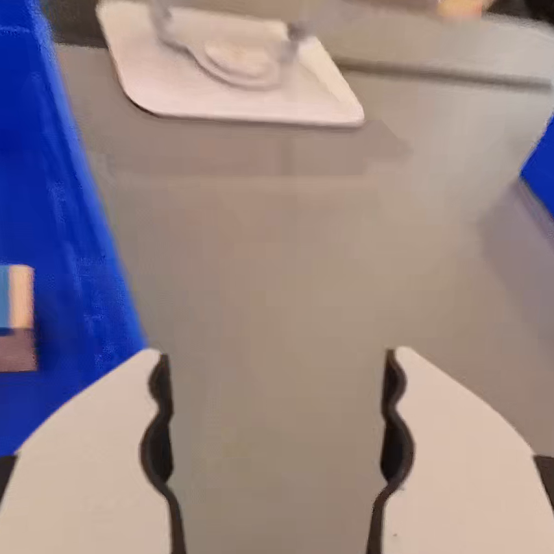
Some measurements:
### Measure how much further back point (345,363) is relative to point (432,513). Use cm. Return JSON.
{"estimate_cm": 26.3}

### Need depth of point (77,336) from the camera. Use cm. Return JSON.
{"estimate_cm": 29.5}

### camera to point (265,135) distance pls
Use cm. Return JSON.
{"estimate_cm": 48.7}

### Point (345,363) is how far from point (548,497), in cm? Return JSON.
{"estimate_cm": 26.1}

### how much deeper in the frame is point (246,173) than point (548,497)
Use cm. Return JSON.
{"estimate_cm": 36.7}

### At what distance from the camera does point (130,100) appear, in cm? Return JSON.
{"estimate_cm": 46.4}

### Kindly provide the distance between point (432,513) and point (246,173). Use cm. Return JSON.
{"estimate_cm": 38.9}

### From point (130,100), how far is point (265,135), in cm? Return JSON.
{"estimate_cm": 11.2}

